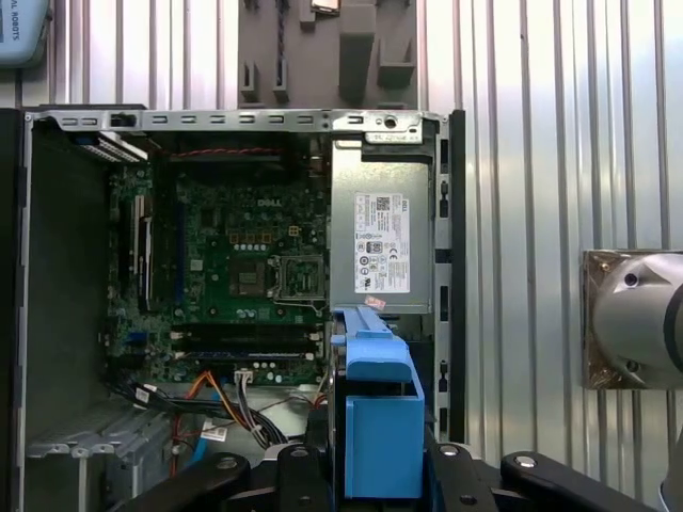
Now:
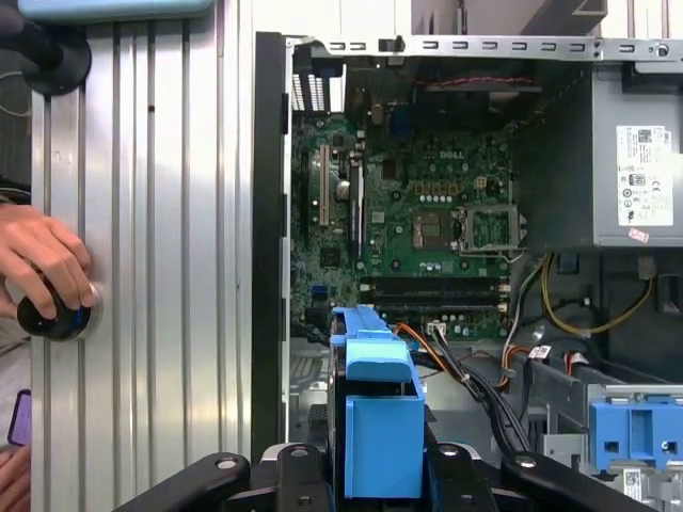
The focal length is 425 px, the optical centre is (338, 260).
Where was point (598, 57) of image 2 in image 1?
[327, 128]
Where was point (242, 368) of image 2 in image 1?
hidden
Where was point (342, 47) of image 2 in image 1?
[74, 122]
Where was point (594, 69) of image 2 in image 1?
[334, 138]
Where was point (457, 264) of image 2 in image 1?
[273, 311]
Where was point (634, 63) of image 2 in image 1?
[364, 133]
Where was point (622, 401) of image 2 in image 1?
hidden
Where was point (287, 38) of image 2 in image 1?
[26, 113]
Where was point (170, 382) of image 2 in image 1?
hidden
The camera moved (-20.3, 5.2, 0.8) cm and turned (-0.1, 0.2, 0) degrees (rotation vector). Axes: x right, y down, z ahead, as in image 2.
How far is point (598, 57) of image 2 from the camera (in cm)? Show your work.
In image 1: (327, 128)
Lens distortion: small
With the camera's turn undone = (327, 128) rotated by (0.1, -0.2, 0) degrees = (326, 127)
Disparity in x = 326 - 598 = -272 px
Pixels from centre = 326 - 338 = -12 px
Depth = (focal length * move right - pixels from centre * move ahead) / disparity = (425 * (-20.3) - (-12) * 0.8) / (-272) = (-8627.5 - (-9.6)) / (-272) = -8617.9 / (-272) = 31.7 cm
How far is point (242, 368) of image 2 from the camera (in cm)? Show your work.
In image 1: hidden, so can't triangulate
Estimated depth: about 47.3 cm
